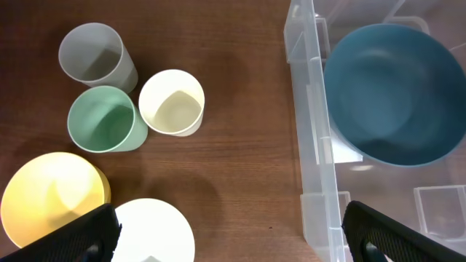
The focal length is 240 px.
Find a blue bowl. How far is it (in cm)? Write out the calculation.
Position in the image: (390, 92)
Opposite edges: (395, 24), (395, 164)
Size in the image = 164 - 24 = 140 px
Real size ≈ 20.4 cm
Depth = focal length * real size / size in the image = 240 * 20.4 / 140 = 35.0 cm
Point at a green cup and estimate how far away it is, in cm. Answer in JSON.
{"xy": [105, 118], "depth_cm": 32.8}
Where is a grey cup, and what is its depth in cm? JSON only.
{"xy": [95, 56], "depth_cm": 33.1}
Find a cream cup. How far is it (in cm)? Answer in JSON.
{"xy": [172, 102], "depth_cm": 35.0}
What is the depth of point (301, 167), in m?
0.35
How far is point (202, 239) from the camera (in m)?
0.33
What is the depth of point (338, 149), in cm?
35.6
